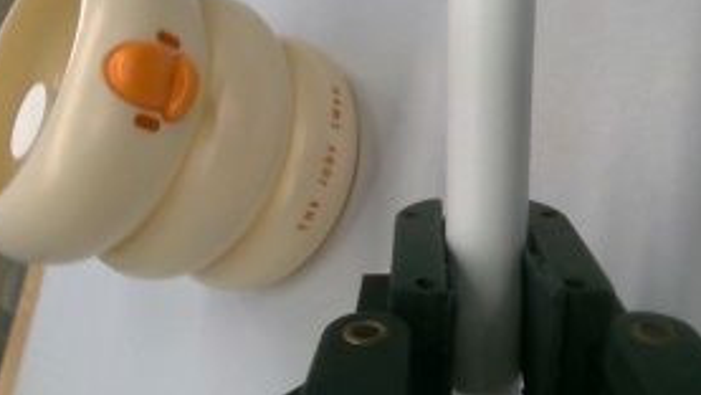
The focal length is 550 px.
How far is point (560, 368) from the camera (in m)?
0.08
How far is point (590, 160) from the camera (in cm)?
15.6
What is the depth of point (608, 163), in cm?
15.3
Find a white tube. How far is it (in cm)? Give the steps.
Pixel: (489, 77)
Edge pixels: (446, 213), (525, 216)
Span in the image = sqrt((525 - 446)^2 + (216 - 213)^2) = 79 px
Actual span ≈ 1.2 cm
Depth = focal length * actual span / span in the image = 550 * 1.2 / 79 = 8.4 cm
